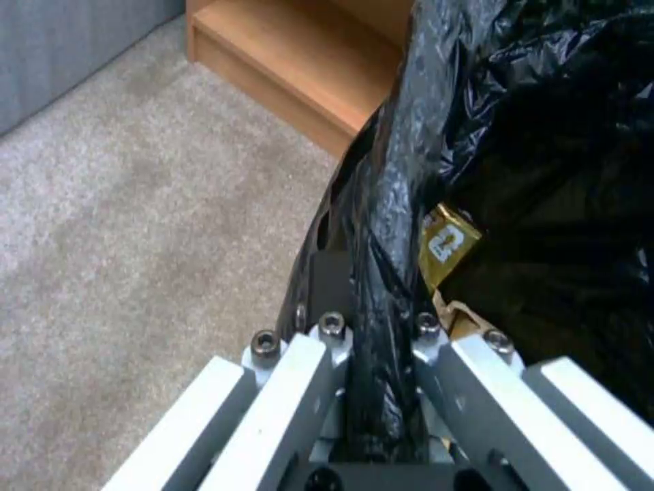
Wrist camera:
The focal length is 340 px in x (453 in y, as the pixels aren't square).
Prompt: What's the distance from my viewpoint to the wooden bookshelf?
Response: 595 millimetres.

